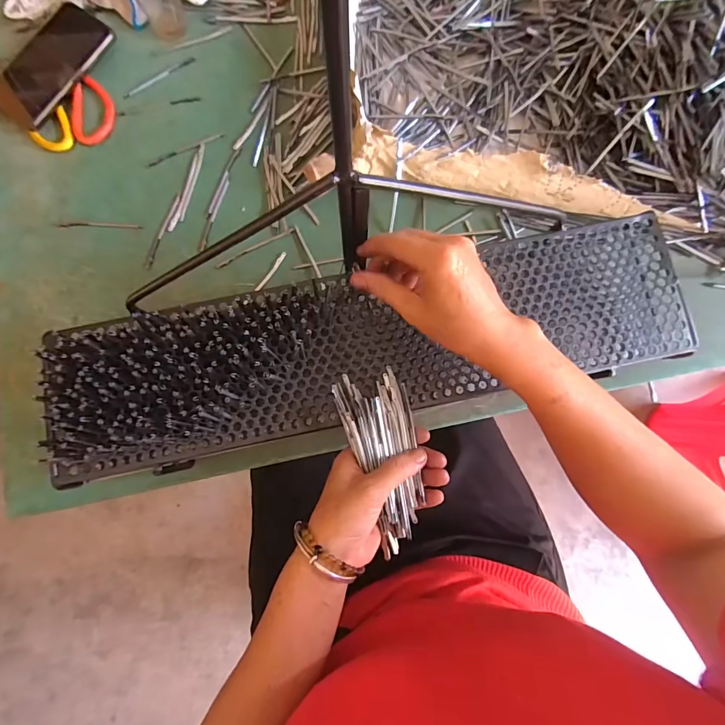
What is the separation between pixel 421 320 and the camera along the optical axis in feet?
0.953

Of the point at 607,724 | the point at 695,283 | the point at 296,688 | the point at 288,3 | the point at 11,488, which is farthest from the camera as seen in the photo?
the point at 288,3

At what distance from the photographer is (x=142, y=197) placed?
0.484 metres

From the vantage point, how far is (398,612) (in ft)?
1.180

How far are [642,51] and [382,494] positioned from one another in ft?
1.855

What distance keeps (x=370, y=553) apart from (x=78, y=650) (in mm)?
1162

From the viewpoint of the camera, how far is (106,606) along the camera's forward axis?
99.9cm

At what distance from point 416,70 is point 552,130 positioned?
7.47 inches

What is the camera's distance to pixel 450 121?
49.4 cm

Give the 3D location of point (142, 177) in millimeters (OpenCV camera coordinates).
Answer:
(-275, -231, 487)

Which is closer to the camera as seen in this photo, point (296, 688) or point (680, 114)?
point (296, 688)

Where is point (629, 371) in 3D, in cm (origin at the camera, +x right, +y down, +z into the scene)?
(32.6, 1.0, 47.6)

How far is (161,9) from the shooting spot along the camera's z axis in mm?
497

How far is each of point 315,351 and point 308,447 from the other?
13.0 cm

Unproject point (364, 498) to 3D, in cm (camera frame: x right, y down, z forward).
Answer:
(0.1, 10.4, 29.9)

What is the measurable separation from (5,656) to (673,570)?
1.485 m

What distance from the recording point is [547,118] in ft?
1.597

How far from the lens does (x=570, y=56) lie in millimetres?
480

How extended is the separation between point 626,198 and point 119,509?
4.192 feet

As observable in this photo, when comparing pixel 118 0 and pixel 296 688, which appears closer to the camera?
pixel 296 688

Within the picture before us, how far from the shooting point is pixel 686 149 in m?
0.446

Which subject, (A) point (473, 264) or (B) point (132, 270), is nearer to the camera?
(A) point (473, 264)

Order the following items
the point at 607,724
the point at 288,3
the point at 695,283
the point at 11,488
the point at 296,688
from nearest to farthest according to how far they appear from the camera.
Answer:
the point at 607,724
the point at 296,688
the point at 11,488
the point at 695,283
the point at 288,3
